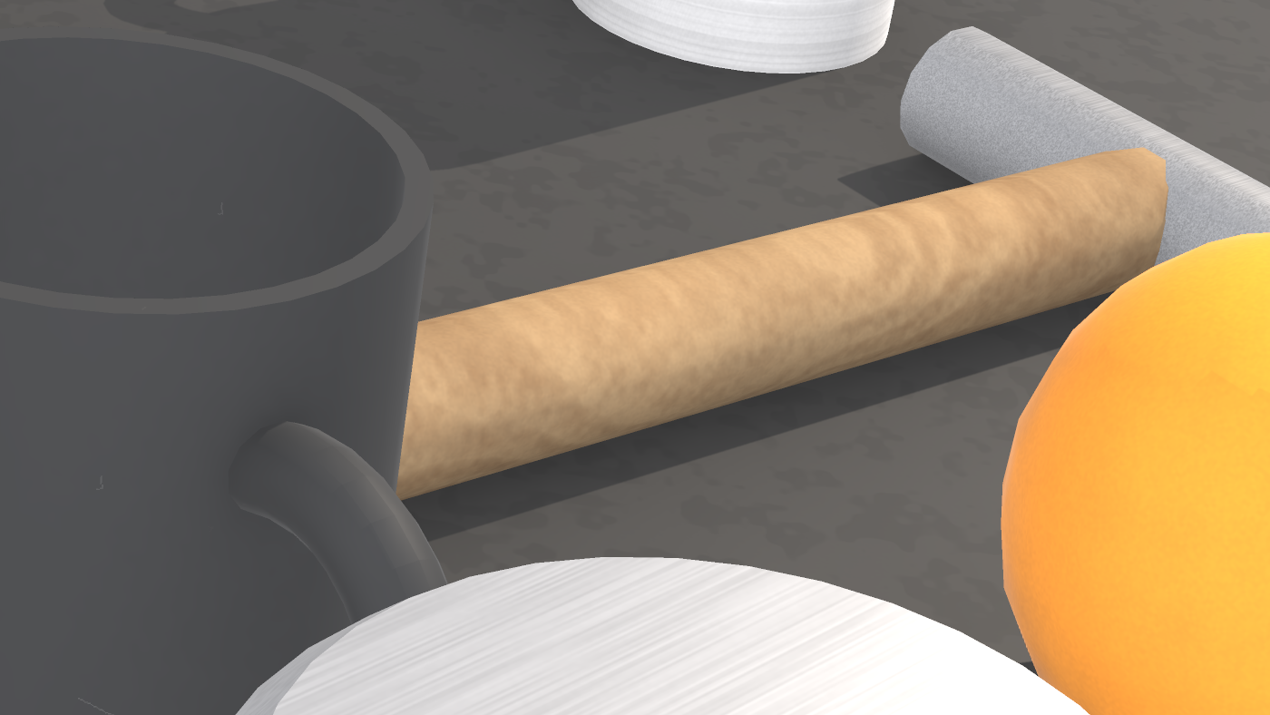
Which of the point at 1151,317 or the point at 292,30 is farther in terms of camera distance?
the point at 292,30

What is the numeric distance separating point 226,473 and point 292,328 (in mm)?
16

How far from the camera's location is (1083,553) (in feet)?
1.187

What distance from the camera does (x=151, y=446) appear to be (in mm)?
277

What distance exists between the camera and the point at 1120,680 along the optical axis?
1.188ft

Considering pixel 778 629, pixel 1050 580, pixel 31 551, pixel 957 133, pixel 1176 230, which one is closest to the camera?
pixel 778 629

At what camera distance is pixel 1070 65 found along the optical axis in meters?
0.623

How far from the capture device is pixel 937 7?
0.642 m

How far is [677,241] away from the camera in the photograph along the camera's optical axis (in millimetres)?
520

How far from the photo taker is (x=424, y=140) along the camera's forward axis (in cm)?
54.1

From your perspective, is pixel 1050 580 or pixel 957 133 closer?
pixel 1050 580

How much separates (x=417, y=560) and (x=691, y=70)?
332 millimetres

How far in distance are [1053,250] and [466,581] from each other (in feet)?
0.968

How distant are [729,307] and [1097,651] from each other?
0.354 feet

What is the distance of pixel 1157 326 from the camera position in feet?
1.205

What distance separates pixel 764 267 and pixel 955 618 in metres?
0.069

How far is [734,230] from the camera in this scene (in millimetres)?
527

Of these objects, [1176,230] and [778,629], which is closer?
[778,629]

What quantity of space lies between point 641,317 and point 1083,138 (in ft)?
0.411

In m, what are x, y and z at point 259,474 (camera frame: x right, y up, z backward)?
(-0.036, -0.011, -0.278)

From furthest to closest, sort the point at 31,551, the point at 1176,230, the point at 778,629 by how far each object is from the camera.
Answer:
the point at 1176,230 > the point at 31,551 > the point at 778,629

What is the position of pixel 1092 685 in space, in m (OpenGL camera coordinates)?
(0.059, -0.042, -0.368)

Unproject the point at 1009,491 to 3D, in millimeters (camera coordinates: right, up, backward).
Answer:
(50, -18, -383)
